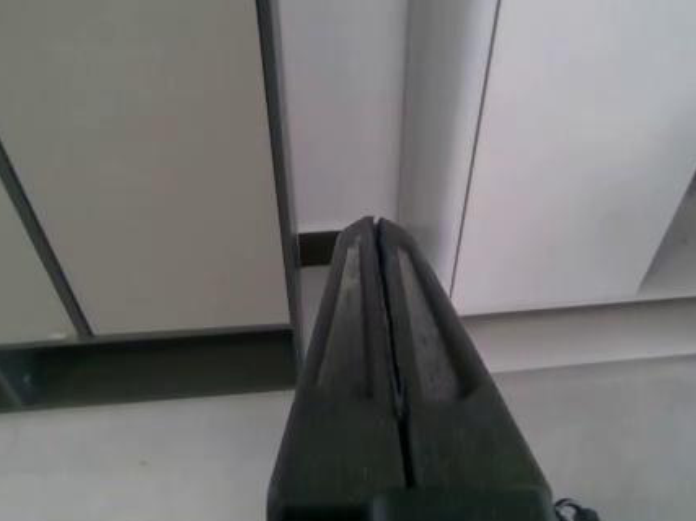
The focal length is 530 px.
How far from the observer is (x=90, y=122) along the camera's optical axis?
0.477 metres

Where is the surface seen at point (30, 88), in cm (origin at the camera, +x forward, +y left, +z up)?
(45.1, 27.6, 14.9)

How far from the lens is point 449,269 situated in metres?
0.656

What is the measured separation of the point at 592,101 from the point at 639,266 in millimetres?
263

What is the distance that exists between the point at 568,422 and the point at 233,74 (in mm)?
636

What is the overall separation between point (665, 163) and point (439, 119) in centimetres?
25.0

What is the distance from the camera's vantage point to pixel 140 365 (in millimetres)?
766

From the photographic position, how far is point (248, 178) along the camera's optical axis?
0.535 m

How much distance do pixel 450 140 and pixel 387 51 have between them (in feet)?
0.869

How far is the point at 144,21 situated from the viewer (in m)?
0.429

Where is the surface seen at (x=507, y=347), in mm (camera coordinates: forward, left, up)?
(814, -241, -132)

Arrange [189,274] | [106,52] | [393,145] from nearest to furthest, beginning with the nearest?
[106,52] → [189,274] → [393,145]

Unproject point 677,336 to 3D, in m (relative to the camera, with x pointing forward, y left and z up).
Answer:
(0.822, -0.502, -0.116)

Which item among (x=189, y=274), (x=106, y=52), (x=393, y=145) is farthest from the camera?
(x=393, y=145)

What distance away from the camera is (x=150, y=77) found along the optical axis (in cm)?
45.8

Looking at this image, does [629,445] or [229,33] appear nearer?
[229,33]

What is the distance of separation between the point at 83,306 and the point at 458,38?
50.7 centimetres

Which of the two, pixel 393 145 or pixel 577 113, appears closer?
pixel 577 113

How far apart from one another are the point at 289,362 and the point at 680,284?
21.76 inches

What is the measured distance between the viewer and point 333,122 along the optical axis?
2.683 feet

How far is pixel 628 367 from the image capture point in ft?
2.676

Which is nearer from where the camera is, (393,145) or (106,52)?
(106,52)

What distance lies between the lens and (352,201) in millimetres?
915
